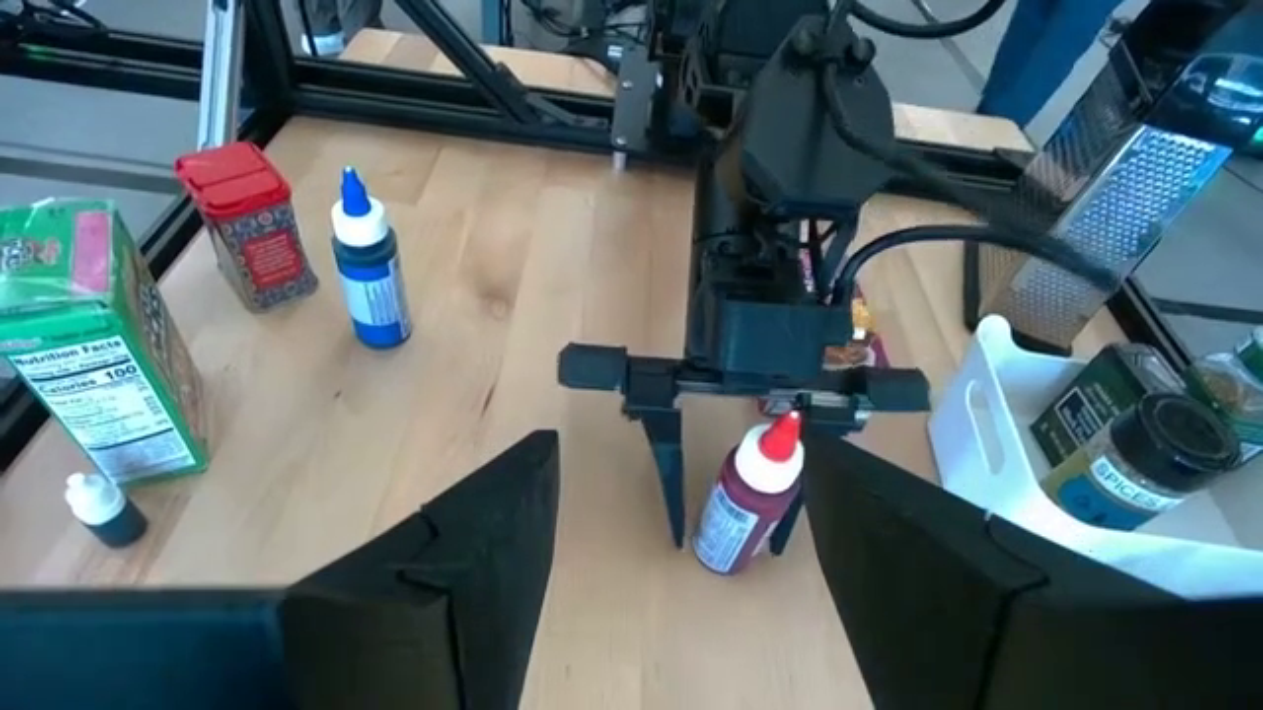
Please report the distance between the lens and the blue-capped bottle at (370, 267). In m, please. About 0.356 m
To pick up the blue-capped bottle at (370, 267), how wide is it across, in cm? About 3.3 cm
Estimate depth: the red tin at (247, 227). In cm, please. About 37.0 cm
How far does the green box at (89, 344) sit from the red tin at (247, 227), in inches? About 5.2 in
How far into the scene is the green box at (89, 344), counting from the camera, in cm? About 25.7 cm
